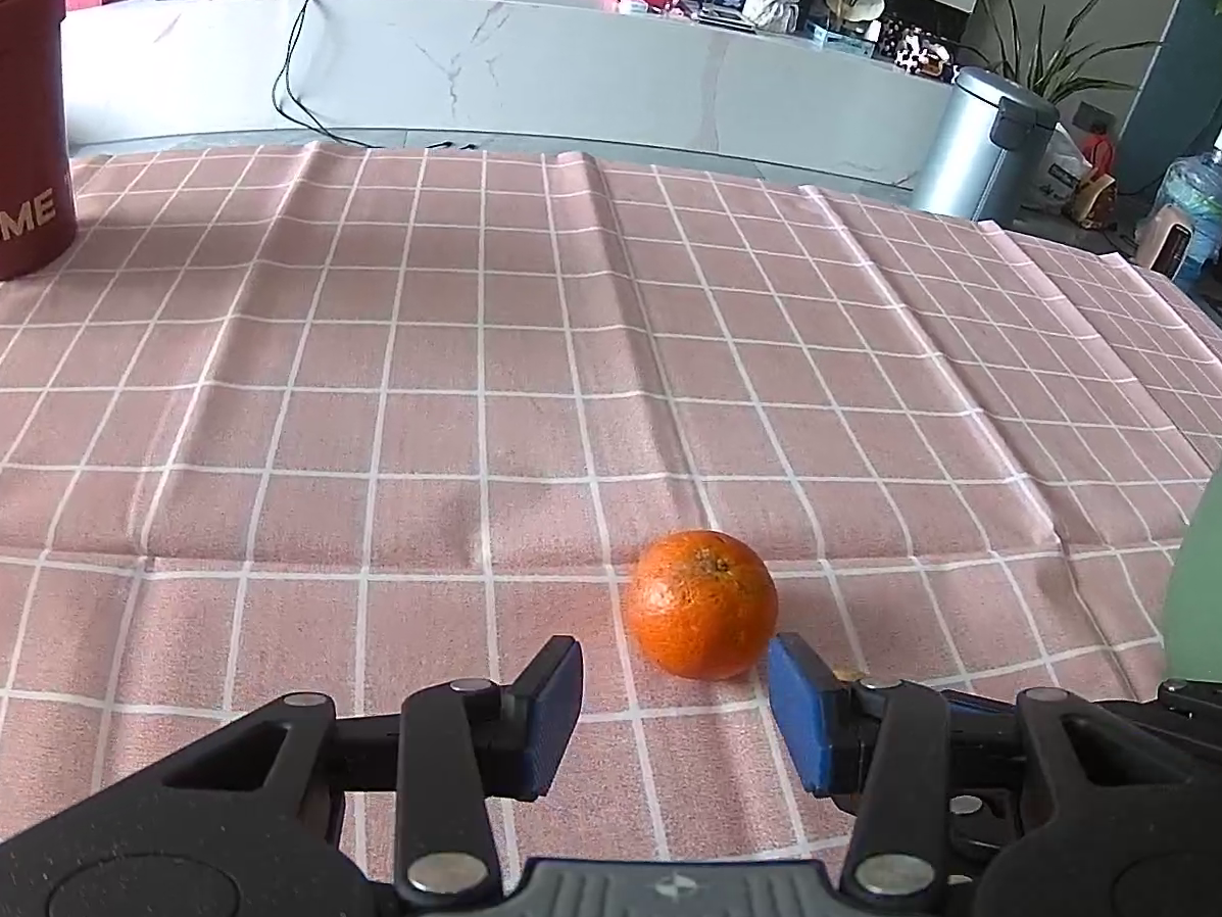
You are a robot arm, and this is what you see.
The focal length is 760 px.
[INFO] the orange located at (700, 604)/the pink checked cloth located at (465, 362) farther from lens: the pink checked cloth
[INFO] est. distance the pink checked cloth located at (465, 362) to the orange located at (700, 604): 6 inches
